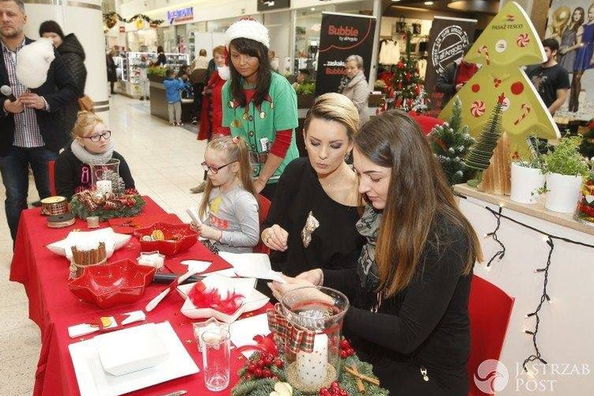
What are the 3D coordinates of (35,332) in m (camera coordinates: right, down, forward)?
(-1.59, 0.82, 2.62)

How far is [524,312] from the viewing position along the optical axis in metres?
2.04

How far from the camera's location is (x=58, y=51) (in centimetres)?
366

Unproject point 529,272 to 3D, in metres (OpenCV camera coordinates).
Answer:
(1.07, 0.34, 2.02)

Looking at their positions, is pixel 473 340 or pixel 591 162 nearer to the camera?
pixel 473 340

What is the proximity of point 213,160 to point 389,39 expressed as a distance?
9046mm

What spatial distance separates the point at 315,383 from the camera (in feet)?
3.18

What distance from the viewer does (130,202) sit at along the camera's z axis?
90.4 inches

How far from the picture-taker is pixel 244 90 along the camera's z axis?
277 cm

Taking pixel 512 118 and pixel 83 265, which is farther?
pixel 512 118

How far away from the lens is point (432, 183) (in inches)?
51.1

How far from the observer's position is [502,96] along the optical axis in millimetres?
2622

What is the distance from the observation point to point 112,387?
1.05m

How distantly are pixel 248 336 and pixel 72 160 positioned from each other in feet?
6.24

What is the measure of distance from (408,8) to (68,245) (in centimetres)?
1089

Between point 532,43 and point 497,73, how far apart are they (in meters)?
0.25

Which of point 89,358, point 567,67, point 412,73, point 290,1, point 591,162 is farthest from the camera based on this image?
point 290,1

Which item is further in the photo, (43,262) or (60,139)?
(60,139)

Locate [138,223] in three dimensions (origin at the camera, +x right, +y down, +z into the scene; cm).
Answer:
(-79, 13, 216)

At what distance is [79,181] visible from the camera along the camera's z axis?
8.69 feet

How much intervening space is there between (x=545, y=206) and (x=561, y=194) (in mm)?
110

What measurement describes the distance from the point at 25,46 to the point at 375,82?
24.5 feet

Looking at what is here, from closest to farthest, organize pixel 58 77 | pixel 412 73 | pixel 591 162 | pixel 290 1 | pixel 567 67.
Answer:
pixel 591 162, pixel 58 77, pixel 412 73, pixel 567 67, pixel 290 1
